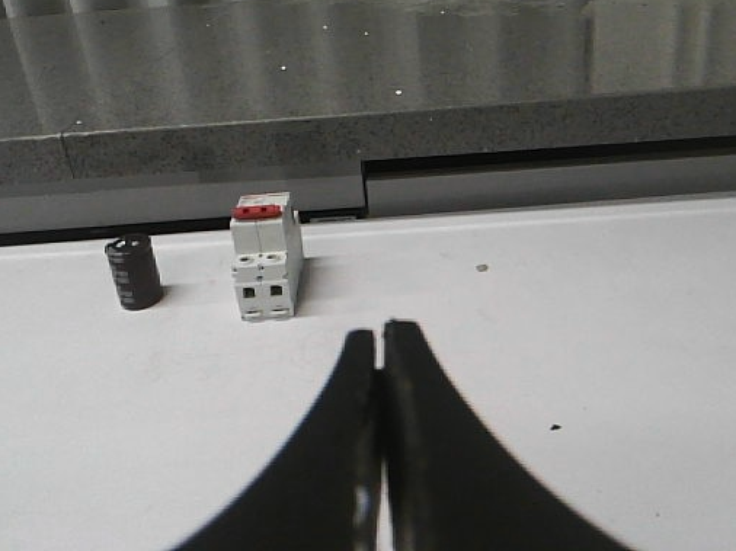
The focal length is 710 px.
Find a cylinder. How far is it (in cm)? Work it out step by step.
Location: (134, 268)
Edges: (125, 236), (145, 308)
Apparent size = sqrt((145 - 125)^2 + (308 - 236)^2) = 75 px
Physical size: about 5.2 cm
Depth = focal length * physical size / apparent size = 710 * 5.2 / 75 = 49.2 cm
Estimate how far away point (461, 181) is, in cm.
58.3
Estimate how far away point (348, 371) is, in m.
0.10
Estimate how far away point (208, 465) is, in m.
0.36
